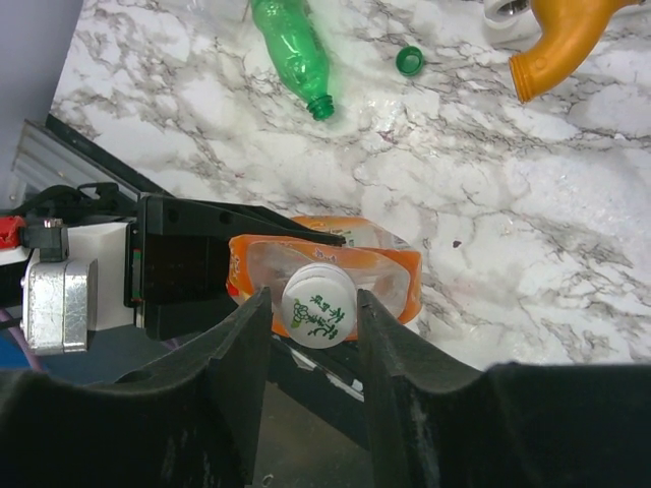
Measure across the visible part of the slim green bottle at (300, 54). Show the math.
Physical size ≈ 5.7 cm
Edges: (275, 65), (322, 46)
Size in pixels = √((322 − 275)² + (65 − 46)²) = 51 px
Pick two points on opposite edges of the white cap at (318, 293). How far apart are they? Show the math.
Physical size ≈ 3.3 cm
Edges: (317, 348), (319, 262)
Size in pixels = √((319 − 317)² + (348 − 262)²) = 86 px
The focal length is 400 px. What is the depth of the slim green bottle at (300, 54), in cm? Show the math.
Depth = focal length × physical size ÷ size in pixels = 400 × 5.7 ÷ 51 = 44.7 cm
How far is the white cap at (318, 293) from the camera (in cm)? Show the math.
Depth = focal length × physical size ÷ size in pixels = 400 × 3.3 ÷ 86 = 15.3 cm
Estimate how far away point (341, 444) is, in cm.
52.2
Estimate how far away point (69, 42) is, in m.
0.64
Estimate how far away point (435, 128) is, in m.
0.45
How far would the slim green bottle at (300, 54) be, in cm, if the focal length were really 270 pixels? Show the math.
Depth = focal length × physical size ÷ size in pixels = 270 × 5.7 ÷ 51 = 30.2 cm
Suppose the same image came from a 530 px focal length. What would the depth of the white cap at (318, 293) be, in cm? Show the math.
Depth = focal length × physical size ÷ size in pixels = 530 × 3.3 ÷ 86 = 20.3 cm
